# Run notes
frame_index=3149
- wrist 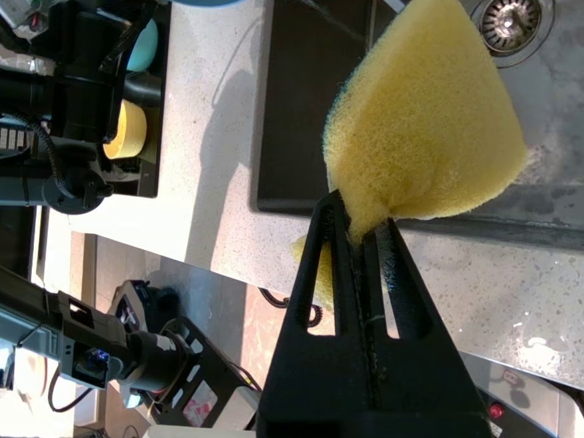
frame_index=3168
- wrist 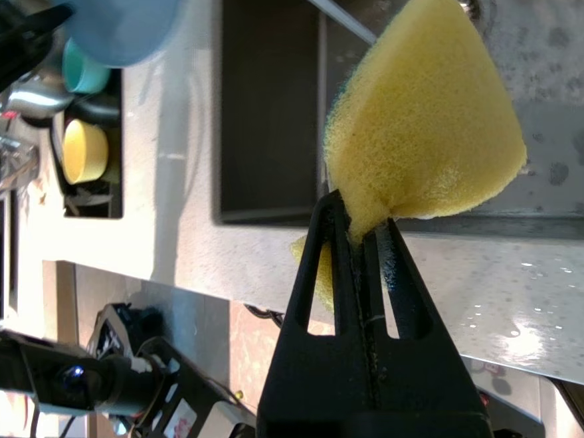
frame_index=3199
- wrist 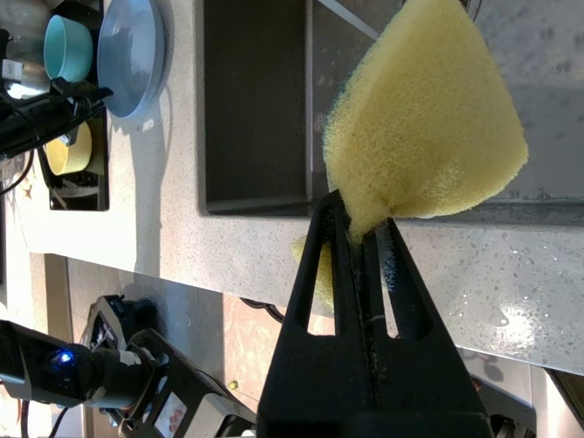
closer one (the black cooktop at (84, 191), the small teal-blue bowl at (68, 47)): small teal-blue bowl
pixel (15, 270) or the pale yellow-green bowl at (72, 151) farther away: pixel (15, 270)
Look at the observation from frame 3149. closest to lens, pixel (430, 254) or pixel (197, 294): pixel (430, 254)
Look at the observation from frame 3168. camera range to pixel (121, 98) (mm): 833
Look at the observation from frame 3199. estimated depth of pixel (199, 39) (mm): 596
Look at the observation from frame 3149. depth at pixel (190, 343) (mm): 747
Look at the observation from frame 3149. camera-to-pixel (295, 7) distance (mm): 612
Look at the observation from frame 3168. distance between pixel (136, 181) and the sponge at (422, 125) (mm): 759
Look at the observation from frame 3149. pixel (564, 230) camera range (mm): 514
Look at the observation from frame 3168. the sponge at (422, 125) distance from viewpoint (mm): 110
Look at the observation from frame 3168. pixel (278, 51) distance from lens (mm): 664
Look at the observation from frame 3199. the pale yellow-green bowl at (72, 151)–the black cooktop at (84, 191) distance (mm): 105
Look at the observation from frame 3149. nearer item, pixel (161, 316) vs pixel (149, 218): pixel (149, 218)
